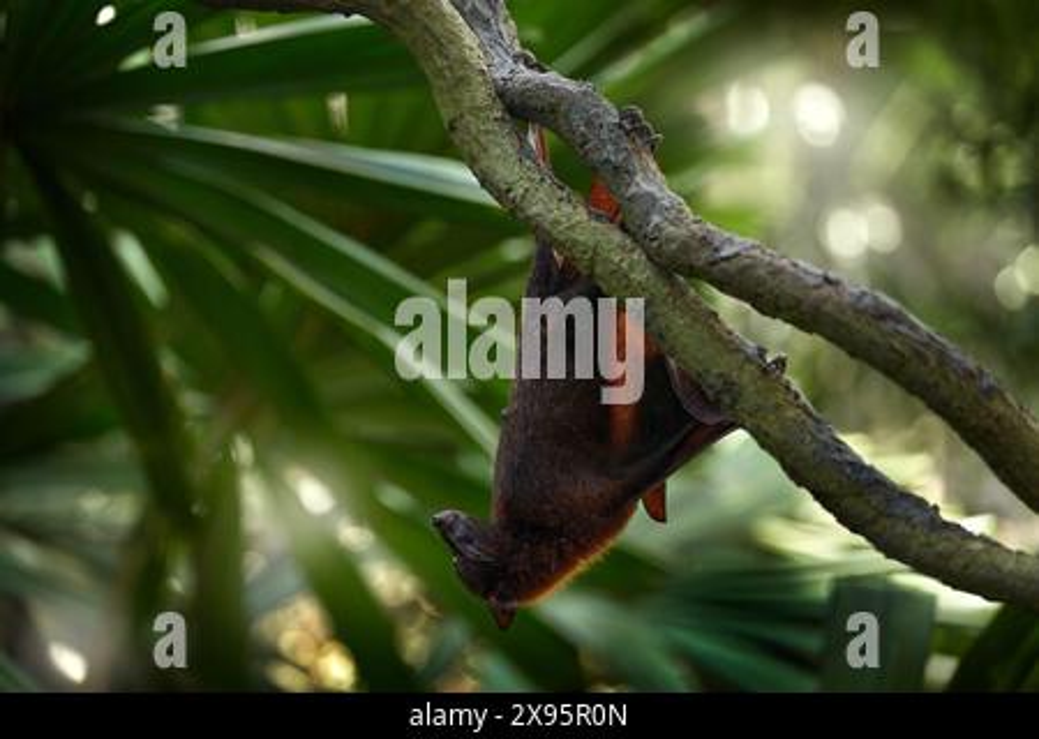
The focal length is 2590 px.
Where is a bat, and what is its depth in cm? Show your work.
Position in the image: (576, 453)
Endpoints: (506, 624), (617, 204)
Size in pixels = sqrt((617 - 506)^2 + (624 - 204)^2) = 434 px
Real size: about 22.0 cm
Distance = focal length * real size / size in pixels = 2590 * 22.0 / 434 = 131.3 cm
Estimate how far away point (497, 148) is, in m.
1.317
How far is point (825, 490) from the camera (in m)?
1.232
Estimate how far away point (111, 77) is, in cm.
192.1
